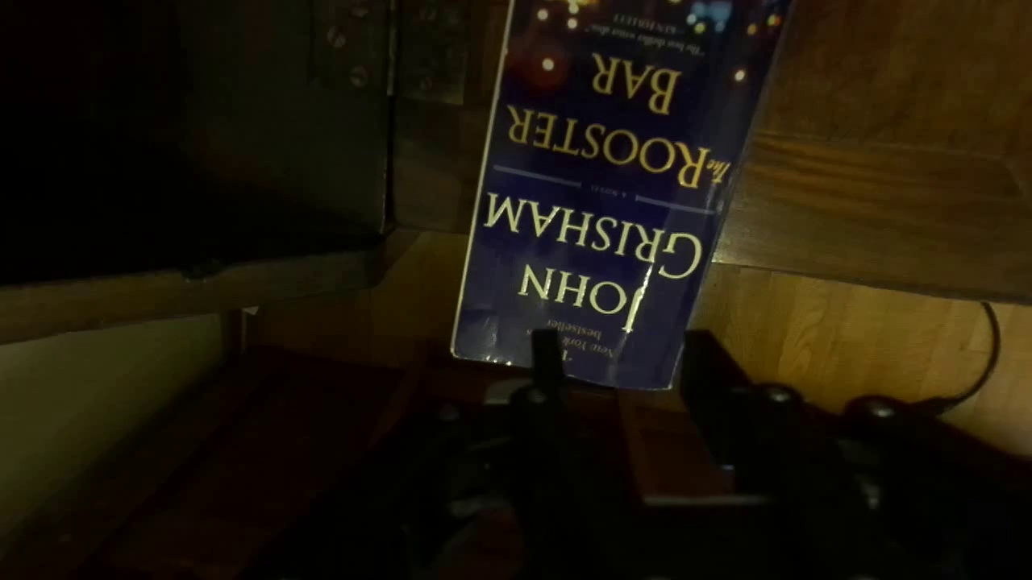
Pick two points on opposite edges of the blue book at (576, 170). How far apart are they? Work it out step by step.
True span ≈ 10.3 cm
Endpoints: (484, 154), (729, 199)
Span in the image = √((729 − 484)² + (199 − 154)²) = 249 px
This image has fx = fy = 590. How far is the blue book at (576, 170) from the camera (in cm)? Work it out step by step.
Depth = focal length × true span ÷ span in the image = 590 × 10.3 ÷ 249 = 24.4 cm
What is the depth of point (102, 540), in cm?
73.3
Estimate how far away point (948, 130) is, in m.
0.265
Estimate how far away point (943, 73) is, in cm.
25.7
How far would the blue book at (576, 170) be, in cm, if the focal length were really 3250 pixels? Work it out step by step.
Depth = focal length × true span ÷ span in the image = 3250 × 10.3 ÷ 249 = 134.4 cm
